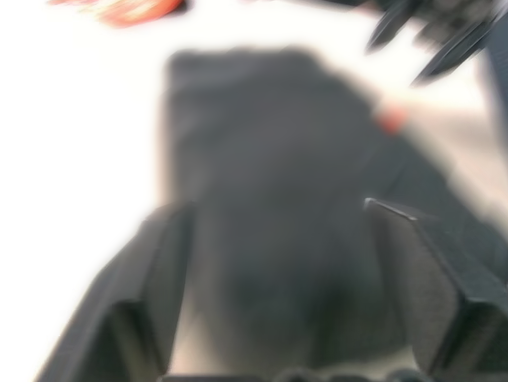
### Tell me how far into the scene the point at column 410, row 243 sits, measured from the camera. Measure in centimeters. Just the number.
7

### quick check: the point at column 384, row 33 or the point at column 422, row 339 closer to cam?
point at column 422, row 339

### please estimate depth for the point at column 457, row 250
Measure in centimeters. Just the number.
7

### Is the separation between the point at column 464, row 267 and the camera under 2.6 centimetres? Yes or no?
no

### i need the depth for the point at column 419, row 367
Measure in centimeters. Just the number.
7

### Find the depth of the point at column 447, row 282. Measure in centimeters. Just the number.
6

